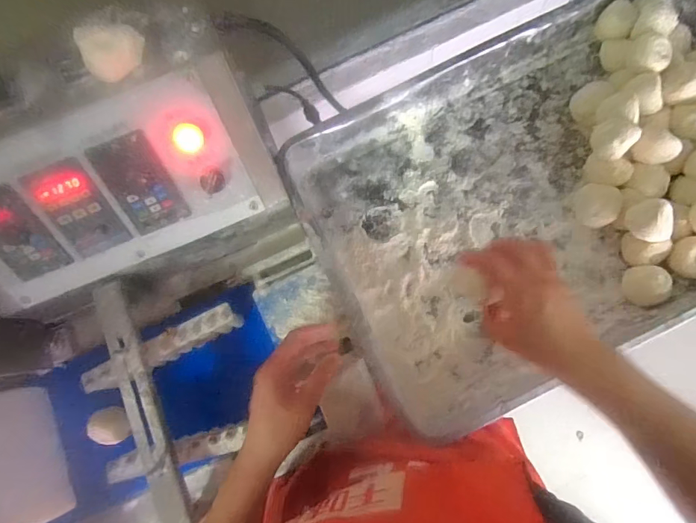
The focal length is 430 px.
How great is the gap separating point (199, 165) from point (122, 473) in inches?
14.27

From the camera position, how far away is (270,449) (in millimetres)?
373

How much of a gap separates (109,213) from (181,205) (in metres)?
0.072

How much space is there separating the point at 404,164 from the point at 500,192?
0.427 ft

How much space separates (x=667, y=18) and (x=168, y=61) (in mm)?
573

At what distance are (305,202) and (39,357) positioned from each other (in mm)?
408

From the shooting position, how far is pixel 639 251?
50.8 centimetres

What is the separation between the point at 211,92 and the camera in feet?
1.364

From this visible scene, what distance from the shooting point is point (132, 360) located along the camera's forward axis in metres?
0.486

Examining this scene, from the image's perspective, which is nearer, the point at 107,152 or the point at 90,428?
the point at 107,152

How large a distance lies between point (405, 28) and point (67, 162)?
0.905m

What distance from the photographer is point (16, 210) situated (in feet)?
1.416

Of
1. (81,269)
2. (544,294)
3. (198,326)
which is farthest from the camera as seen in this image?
(198,326)

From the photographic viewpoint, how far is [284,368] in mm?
393

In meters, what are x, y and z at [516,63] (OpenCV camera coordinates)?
(0.223, -0.262, 0.565)

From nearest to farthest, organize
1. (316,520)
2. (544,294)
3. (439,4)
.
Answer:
(316,520) → (544,294) → (439,4)

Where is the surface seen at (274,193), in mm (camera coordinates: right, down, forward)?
(-86, -79, 496)

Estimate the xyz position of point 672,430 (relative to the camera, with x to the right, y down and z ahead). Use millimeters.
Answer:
(252, 131, 331)

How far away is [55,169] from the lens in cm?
42.2

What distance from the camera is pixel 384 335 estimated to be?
0.519 metres

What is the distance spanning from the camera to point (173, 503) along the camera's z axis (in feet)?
1.492

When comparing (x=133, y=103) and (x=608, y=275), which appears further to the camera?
(x=608, y=275)
